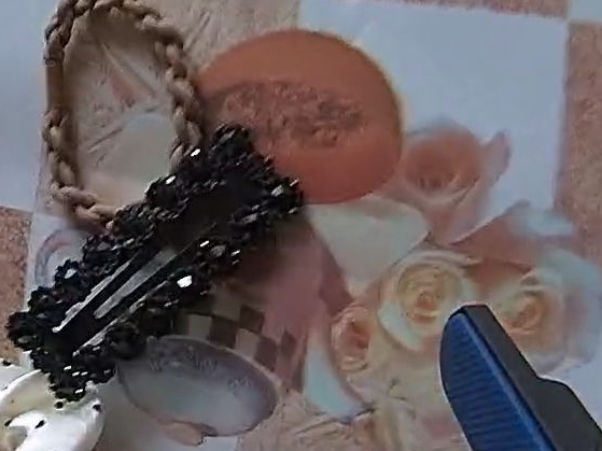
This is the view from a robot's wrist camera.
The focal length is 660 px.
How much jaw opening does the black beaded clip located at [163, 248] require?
Just about 2.8 centimetres.
